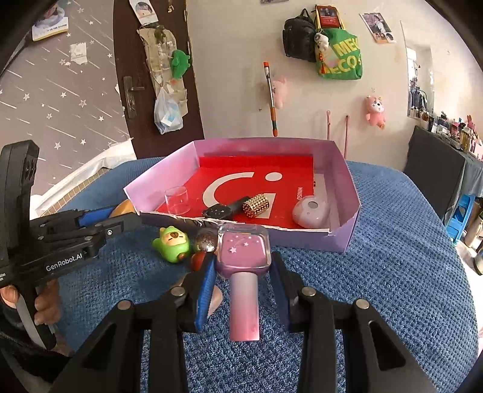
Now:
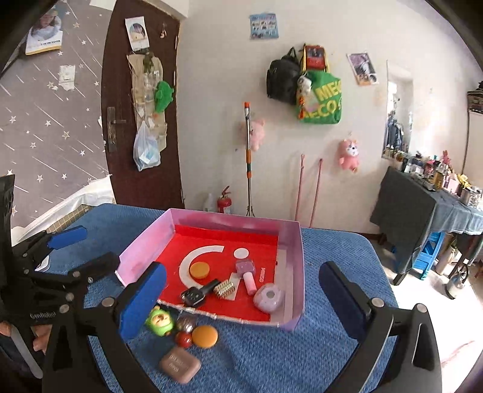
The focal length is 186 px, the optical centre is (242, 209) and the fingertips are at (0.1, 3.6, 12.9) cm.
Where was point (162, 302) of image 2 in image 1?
[179, 217]
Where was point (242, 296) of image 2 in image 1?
[278, 214]
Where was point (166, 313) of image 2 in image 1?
[181, 232]
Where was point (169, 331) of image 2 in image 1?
[183, 253]
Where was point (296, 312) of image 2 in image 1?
[346, 219]
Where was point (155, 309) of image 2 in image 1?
[169, 228]
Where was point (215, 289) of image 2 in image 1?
[245, 204]
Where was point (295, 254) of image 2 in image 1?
[335, 173]
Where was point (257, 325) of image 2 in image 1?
[300, 233]
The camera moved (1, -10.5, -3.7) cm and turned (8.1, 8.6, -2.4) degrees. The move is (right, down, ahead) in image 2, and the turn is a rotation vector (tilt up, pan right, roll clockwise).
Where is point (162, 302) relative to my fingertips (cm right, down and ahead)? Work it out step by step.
In image 1: (179, 217)
Lens distortion: too large to triangulate
Estimated depth ≈ 23.5 cm
Right of the camera ≈ -11.9 cm
Down from the camera ≈ 13.8 cm
Offset = (right, down, depth) - fingertips = (-11.9, 13.8, 23.5) - (0.1, 3.6, 12.9) = (-12.0, 10.2, 10.6) cm
Between the fingers? no
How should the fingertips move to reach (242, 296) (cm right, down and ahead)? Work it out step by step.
In image 1: (278, 214)
Lens distortion: too large to triangulate
Estimated depth ≈ 29.5 cm
Right of the camera ≈ 0.1 cm
Down from the camera ≈ 14.9 cm
Offset = (right, down, depth) - fingertips = (0.1, 14.9, 29.5) - (0.1, 3.6, 12.9) = (0.0, 11.3, 16.6) cm
Between the fingers? no
